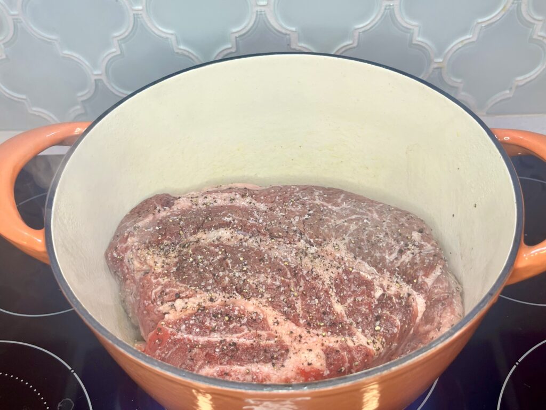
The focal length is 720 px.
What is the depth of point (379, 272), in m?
0.47
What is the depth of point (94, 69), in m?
0.52
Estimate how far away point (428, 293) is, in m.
0.46
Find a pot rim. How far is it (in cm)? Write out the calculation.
Position in the image: (283, 386)
Edge pixels: (58, 278), (520, 242)
Size in pixels = √((520 − 58)² + (278 − 242)²) = 463 px
Physical size ≈ 23.3 cm
Distance = focal length × physical size / size in pixels = 720 × 23.3 / 463 = 36.2 cm
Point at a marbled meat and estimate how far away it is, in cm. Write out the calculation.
Position in the image: (280, 282)
Edge pixels: (111, 269), (458, 291)
Size in pixels = √((458 − 111)² + (291 − 269)²) = 348 px
Physical size ≈ 22.5 cm
Distance = focal length × physical size / size in pixels = 720 × 22.5 / 348 = 46.6 cm
